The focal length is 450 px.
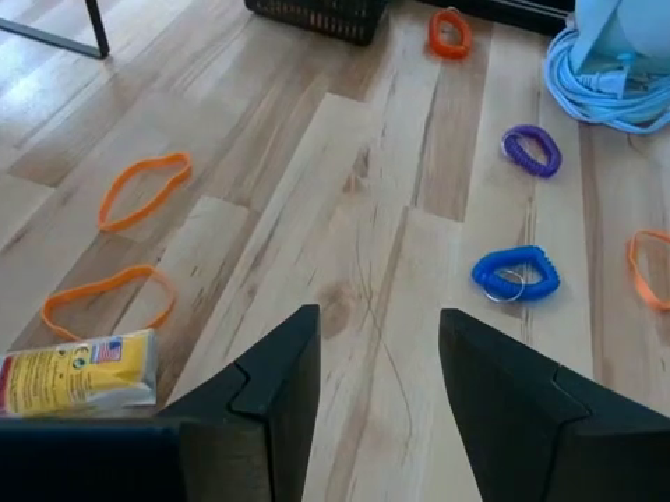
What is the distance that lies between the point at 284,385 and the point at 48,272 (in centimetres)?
24.8

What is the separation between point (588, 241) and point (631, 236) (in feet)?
0.13

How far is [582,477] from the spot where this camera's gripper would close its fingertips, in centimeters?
6.0

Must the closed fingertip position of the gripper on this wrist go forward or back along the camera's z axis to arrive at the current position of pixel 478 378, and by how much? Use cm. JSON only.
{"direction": "back", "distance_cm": 2.8}

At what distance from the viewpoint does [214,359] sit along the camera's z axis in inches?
9.50

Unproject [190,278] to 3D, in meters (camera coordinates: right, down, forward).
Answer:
(-0.086, 0.016, 0.268)

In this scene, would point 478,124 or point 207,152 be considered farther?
point 478,124

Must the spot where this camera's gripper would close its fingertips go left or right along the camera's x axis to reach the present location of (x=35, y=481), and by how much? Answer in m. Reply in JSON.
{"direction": "left", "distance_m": 0.035}

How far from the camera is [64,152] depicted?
0.32 m

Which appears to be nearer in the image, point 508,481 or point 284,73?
point 508,481

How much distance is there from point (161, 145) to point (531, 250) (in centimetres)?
26.9

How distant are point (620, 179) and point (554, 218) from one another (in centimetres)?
8.6

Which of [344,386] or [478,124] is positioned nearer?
[344,386]

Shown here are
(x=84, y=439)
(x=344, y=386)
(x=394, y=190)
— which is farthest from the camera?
(x=394, y=190)

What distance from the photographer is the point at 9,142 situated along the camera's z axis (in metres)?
0.31

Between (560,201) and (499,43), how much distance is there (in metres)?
0.22

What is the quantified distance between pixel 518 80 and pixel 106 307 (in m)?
0.41

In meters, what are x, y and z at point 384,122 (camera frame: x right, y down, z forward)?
(0.041, -0.106, 0.373)

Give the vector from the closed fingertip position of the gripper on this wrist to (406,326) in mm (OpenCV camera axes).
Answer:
(31, 25, 156)

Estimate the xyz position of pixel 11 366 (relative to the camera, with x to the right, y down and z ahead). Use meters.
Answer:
(-0.149, 0.053, 0.207)

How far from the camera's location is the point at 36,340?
0.24 m

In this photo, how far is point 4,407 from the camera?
198 millimetres

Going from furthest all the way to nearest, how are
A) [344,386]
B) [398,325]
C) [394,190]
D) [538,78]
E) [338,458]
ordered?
1. [538,78]
2. [394,190]
3. [398,325]
4. [344,386]
5. [338,458]

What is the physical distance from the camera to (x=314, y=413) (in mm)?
96

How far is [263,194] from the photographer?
31.2cm

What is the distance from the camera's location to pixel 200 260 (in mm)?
276

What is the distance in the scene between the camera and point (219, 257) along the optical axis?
0.28 m
